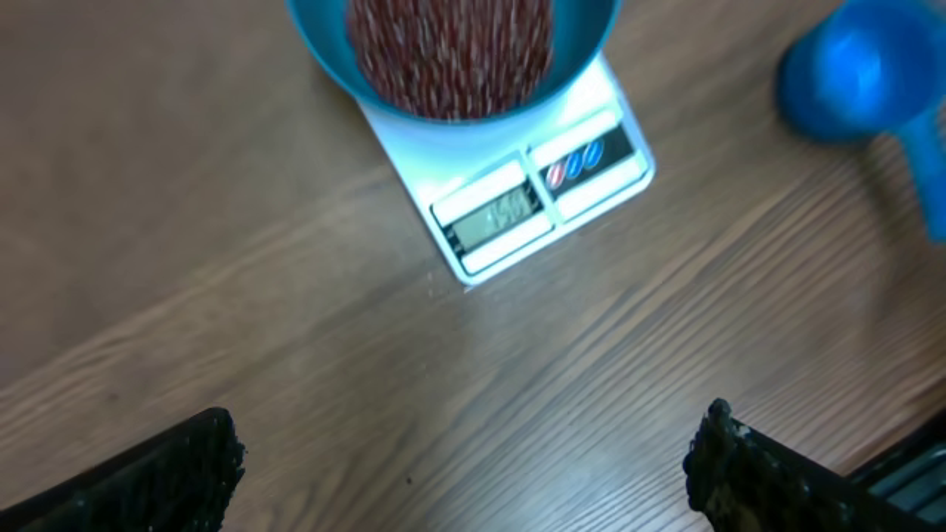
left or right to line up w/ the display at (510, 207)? Right
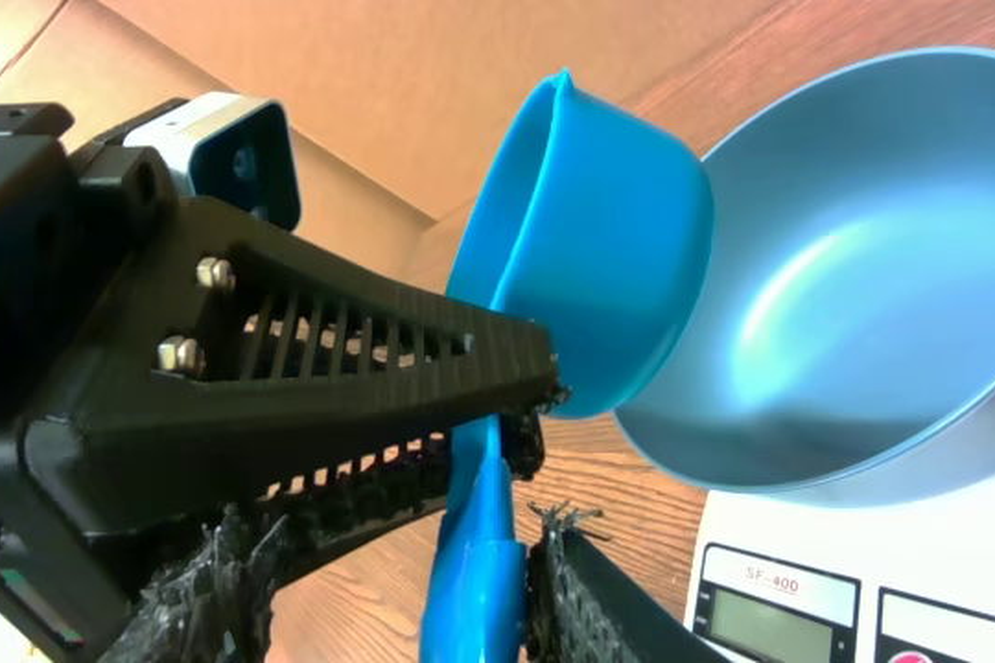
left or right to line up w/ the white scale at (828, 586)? Right
